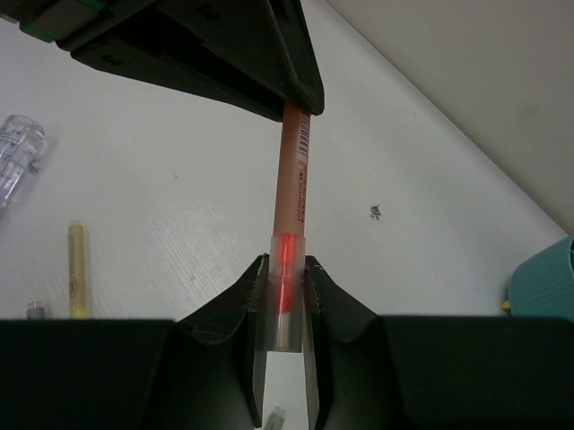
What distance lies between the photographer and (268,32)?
0.313 ft

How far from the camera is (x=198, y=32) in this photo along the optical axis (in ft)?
0.30

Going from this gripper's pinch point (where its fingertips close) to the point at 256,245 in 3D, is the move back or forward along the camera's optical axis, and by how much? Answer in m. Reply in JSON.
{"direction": "forward", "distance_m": 0.200}

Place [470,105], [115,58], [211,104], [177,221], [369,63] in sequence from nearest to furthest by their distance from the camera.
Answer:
[115,58]
[177,221]
[211,104]
[470,105]
[369,63]

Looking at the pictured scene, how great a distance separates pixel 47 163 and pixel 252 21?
326mm

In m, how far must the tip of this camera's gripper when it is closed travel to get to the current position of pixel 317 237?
0.23

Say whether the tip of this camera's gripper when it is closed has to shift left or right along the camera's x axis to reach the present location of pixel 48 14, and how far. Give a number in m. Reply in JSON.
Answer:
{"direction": "left", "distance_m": 0.055}

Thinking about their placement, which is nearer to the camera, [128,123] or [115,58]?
[115,58]

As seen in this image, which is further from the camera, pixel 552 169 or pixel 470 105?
pixel 470 105

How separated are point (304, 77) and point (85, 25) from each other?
6.7cm

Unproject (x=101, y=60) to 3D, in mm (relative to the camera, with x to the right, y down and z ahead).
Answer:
(-53, -44, 101)

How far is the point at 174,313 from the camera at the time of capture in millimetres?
292

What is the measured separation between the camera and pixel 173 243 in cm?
32.6

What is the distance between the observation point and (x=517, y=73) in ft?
1.58

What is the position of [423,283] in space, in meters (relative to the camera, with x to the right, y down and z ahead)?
(0.151, 0.075, 0.379)

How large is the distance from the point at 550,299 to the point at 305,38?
347 mm

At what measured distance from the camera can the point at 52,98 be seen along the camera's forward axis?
1.237ft

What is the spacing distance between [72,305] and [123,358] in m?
0.29

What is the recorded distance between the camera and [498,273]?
0.42 metres

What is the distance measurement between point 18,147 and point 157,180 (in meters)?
0.12

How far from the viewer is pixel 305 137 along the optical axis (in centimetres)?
14.0

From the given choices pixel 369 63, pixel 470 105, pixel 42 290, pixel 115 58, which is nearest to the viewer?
pixel 115 58

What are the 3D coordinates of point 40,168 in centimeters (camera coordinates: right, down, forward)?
(-22.9, -4.2, 32.9)

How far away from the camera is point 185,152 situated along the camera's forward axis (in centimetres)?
38.8

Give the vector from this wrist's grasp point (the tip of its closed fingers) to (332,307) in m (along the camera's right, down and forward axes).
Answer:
(0.012, 0.003, -0.061)

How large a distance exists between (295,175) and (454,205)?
1.300 feet

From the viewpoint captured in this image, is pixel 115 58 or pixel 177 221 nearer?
pixel 115 58
